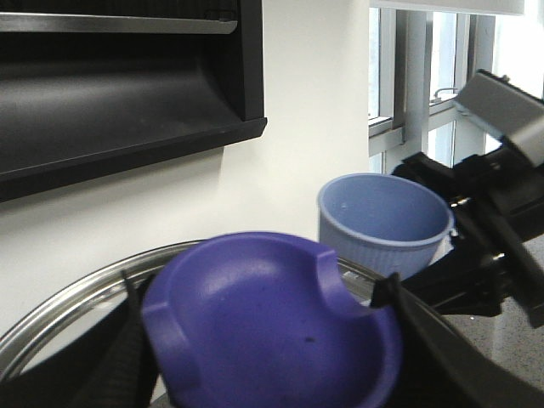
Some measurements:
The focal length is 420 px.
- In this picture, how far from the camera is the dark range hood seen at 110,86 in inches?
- approximately 15.8 in
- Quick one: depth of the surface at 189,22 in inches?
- approximately 15.8 in
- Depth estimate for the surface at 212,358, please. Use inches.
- approximately 3.6 in
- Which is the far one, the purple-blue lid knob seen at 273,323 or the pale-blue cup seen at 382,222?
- the pale-blue cup
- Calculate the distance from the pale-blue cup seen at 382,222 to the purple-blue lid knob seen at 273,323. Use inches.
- approximately 9.1 in
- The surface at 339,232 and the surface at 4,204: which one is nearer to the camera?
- the surface at 339,232
